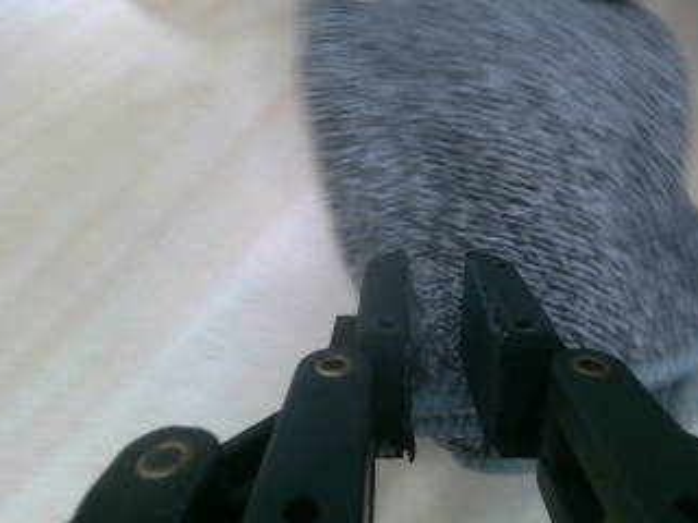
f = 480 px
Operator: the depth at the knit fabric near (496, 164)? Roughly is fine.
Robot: 11 centimeters
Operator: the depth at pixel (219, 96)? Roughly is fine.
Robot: 16 centimeters
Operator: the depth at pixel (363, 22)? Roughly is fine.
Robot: 15 centimeters
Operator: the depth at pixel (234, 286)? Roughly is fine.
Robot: 14 centimeters
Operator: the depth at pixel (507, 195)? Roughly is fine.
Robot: 10 centimeters
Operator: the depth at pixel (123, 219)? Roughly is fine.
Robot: 14 centimeters
